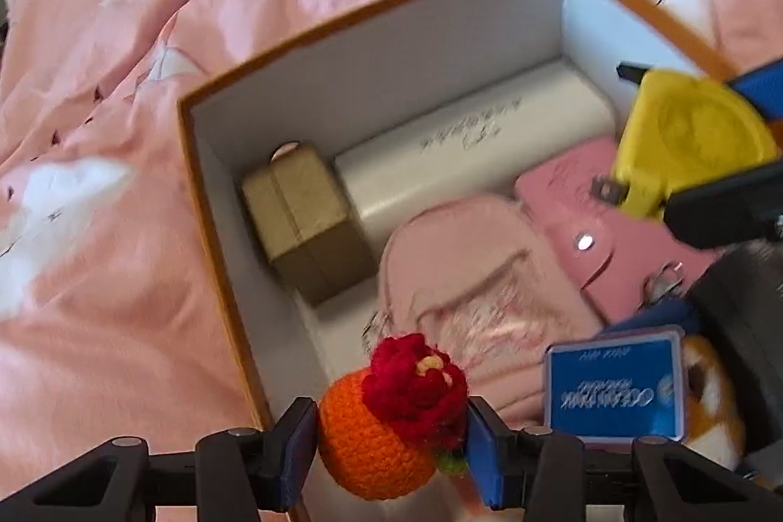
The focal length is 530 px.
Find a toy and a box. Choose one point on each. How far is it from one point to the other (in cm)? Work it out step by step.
Toy: at (394, 419), depth ~ 13.6 cm
Box: at (433, 43), depth ~ 25.2 cm
Offset across the image ~ 16.1 cm
Depth offset = 25.2 - 13.6 = 11.6 cm
Straight-line distance = sqrt(offset across the image**2 + depth offset**2) = sqrt(16.1**2 + 11.6**2) = 19.8 cm
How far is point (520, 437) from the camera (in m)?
0.109
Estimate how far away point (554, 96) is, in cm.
28.0
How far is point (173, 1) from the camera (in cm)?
47.1
